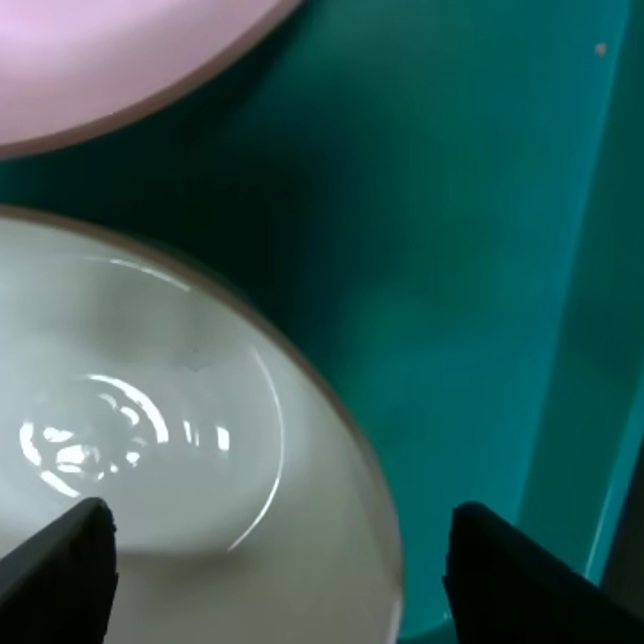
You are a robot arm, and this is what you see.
- For the teal tray @ [433, 176], the stationary target, which direction must the pink bowl @ [88, 61] be moved horizontally in the image?
- Right.
- Image-space vertical direction of the teal tray @ [433, 176] relative to the pink bowl @ [88, 61]: up or down?
- Down.
- Would the fingertips overshoot the level of the pink bowl @ [88, 61] were the gripper moved 7 centimetres forward along its axis?
- Yes.
- If the gripper travels 9 centimetres the way it's pointing, do its fingertips stop short of the point level with the teal tray @ [433, 176]?
- No.
